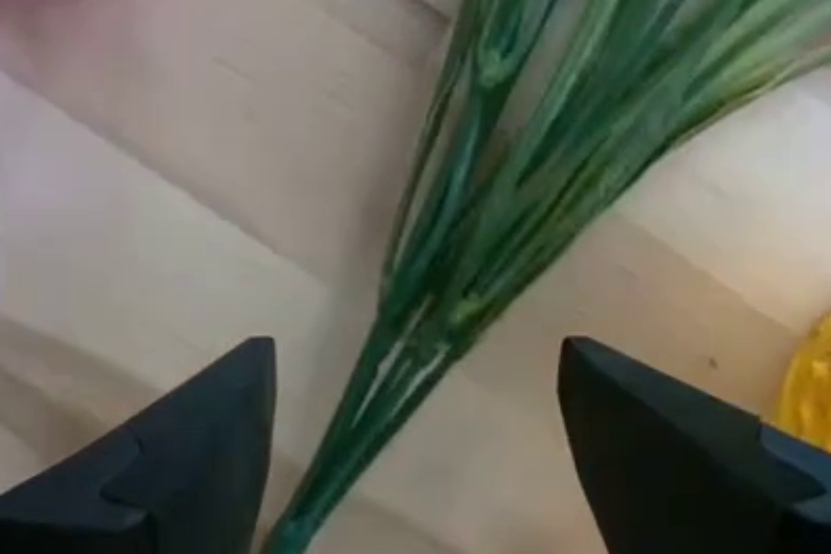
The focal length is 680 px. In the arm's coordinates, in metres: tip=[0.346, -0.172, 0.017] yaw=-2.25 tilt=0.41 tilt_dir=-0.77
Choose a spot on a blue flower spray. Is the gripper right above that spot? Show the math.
Blue flower spray: at (500, 242)
Where the gripper would land: (419, 356)
Error right in the image ≈ 0.016 m
Error up in the image ≈ 0.022 m
Image right, in the arm's axes = (cos(yaw), sin(yaw)) = (cos(-2.25), sin(-2.25)) = (-0.628, -0.778)
Image up, in the arm's axes = (-sin(yaw), cos(yaw)) = (0.778, -0.628)
Move = error right × image right + error up × image up = 0.016 × (-0.628, -0.778) + 0.022 × (0.778, -0.628) = (0.007, -0.026) m
Goal = tip + move = (0.346, -0.172) + (0.007, -0.026) = (0.353, -0.198) m
Length of the move = √(0.007² + (-0.026)²) = 0.027 m
Lined up (within 0.02 m)? 0.027 ≥ 0.02, so no
